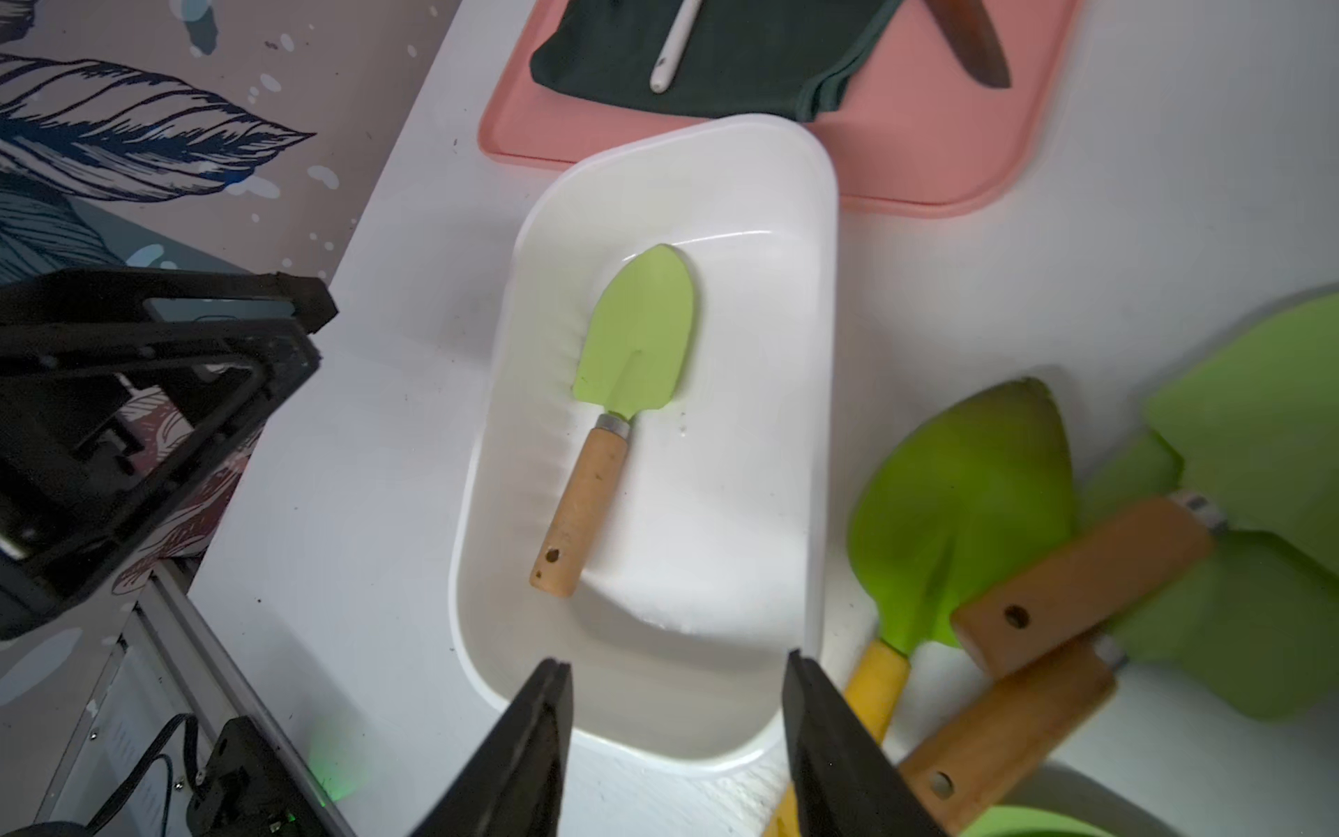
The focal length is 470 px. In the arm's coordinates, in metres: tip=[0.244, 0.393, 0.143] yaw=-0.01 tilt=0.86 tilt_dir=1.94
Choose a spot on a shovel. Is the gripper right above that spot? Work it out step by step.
Shovel: at (964, 507)
Going straight down, the gripper lands at: (788, 628)
Gap right in the picture ≈ 0.074 m
Gap up in the picture ≈ 0.045 m
Picture right, in the arm's axes = (cos(yaw), sin(yaw)) = (cos(-0.01), sin(-0.01)) = (1.000, -0.010)
Picture up, in the arm's axes = (-sin(yaw), cos(yaw)) = (0.010, 1.000)
Move = gap right × picture right + gap up × picture up = 0.074 × (1.000, -0.010) + 0.045 × (0.010, 1.000) = (0.074, 0.044) m
Target = tip + move = (0.244, 0.393) + (0.074, 0.044) = (0.318, 0.437) m
Distance to move = √(0.074² + 0.044²) = 0.086 m
Lined up (within 0.02 m)? 0.086 ≥ 0.02, so no
